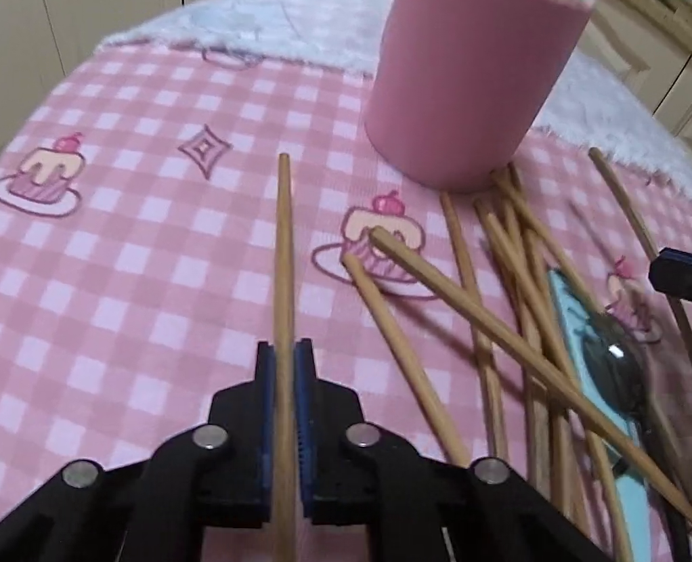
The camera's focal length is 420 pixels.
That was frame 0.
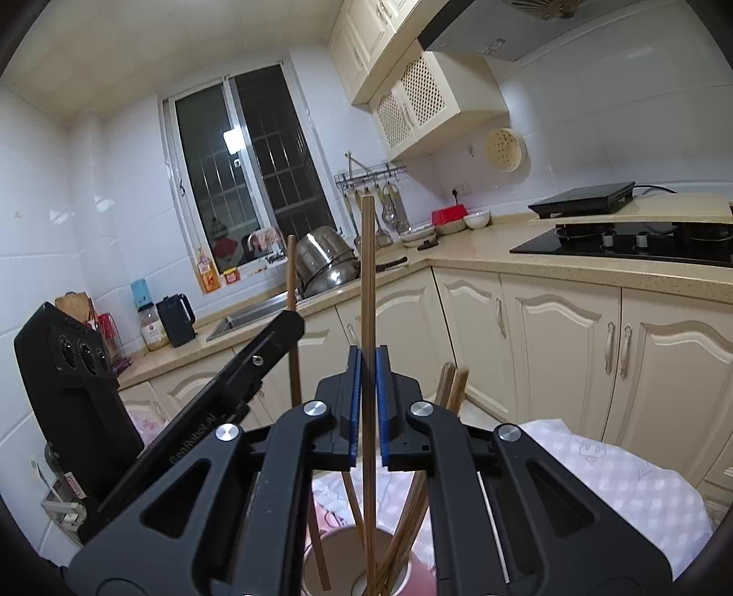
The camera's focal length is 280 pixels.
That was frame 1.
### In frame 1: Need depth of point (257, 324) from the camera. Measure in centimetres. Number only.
100.9

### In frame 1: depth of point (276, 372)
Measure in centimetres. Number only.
100.8

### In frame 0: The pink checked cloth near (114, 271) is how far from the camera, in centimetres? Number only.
14.1

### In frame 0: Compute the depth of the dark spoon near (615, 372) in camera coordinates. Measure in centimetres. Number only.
15.7

